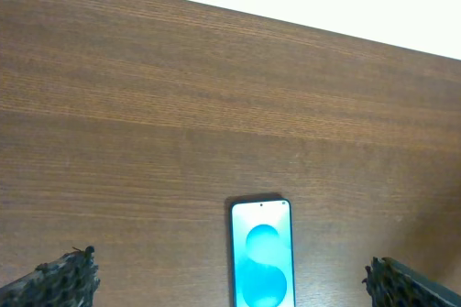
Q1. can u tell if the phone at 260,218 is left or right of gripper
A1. Right.

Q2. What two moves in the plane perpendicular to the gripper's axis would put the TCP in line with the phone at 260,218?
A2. 2.7 cm to the right and 13.7 cm down.

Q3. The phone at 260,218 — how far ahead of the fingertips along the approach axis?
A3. Approx. 21.6 cm.

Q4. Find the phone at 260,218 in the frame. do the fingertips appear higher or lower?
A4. Lower.

